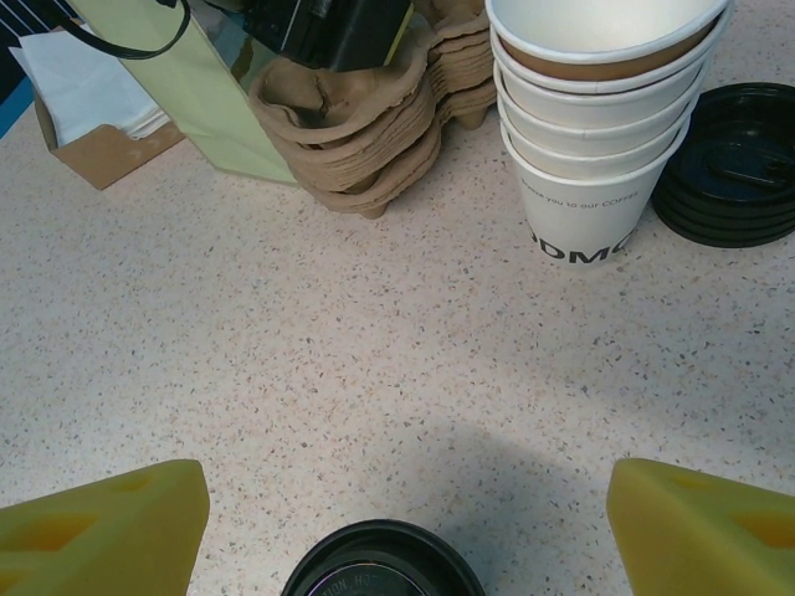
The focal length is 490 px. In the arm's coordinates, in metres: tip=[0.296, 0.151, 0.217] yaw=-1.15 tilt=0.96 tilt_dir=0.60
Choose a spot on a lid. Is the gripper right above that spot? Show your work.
Lid: pixel (379, 558)
Going straight down, the gripper lands at: (496, 527)
Gap right in the image ≈ -0.036 m
Gap up in the image ≈ -0.015 m
Image right, in the arm's axes = (cos(yaw), sin(yaw)) = (cos(-1.15), sin(-1.15)) = (0.408, -0.913)
Image up, in the arm's axes = (-sin(yaw), cos(yaw)) = (0.913, 0.408)
Move = gap right * image right + gap up * image up = -0.036 * (0.408, -0.913) + (-0.015) * (0.913, 0.408) = (-0.028, 0.027) m
New position = tip + move = (0.296, 0.151) + (-0.028, 0.027) = (0.268, 0.178) m
Length of the move = sqrt((-0.028)^2 + 0.027^2) = 0.039 m
Lined up (within 0.02 m)? 0.039 >= 0.02, so no
